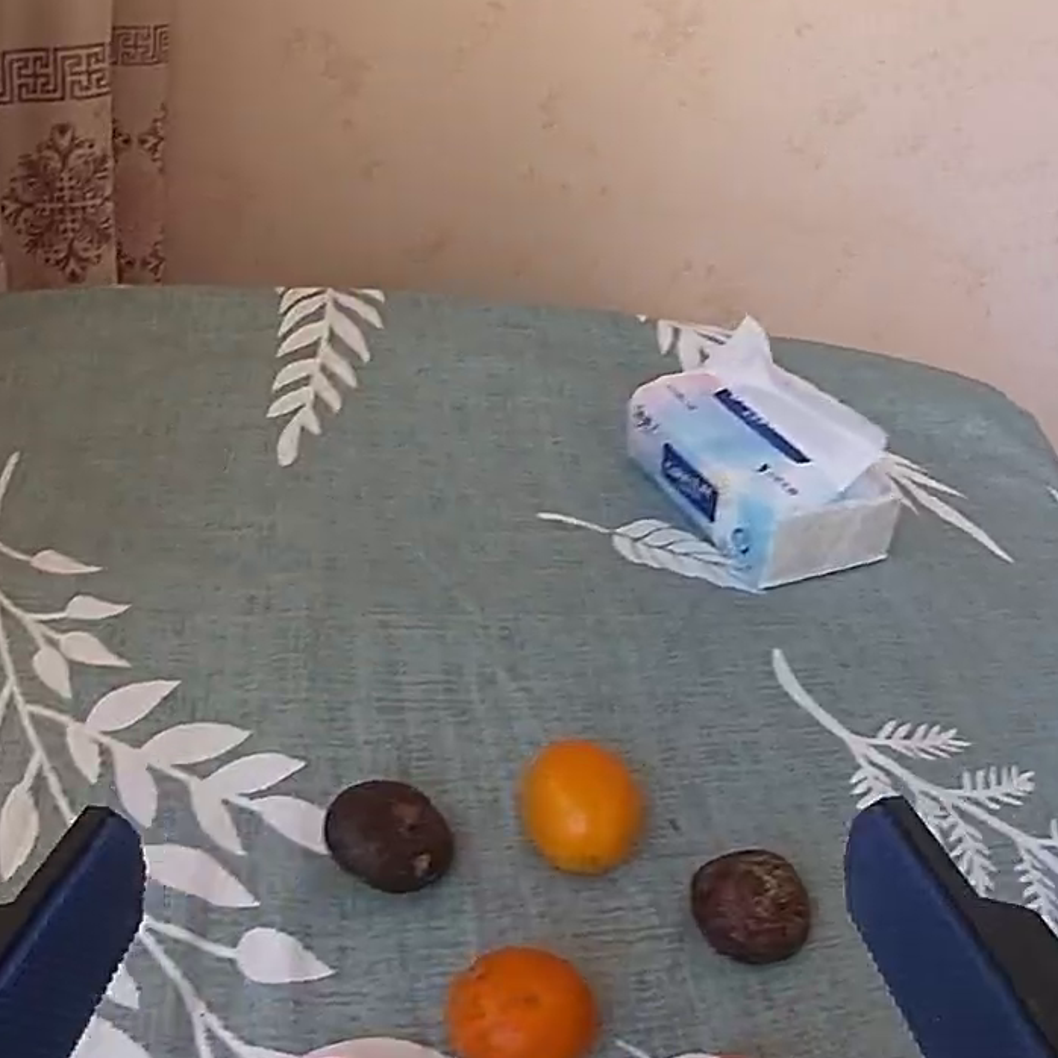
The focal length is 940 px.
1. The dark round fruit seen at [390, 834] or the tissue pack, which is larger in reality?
The tissue pack
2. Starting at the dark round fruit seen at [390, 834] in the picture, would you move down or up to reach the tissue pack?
Up
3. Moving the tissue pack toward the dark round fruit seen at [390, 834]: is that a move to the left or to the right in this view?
Left
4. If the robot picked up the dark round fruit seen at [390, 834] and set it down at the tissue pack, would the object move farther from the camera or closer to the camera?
Farther
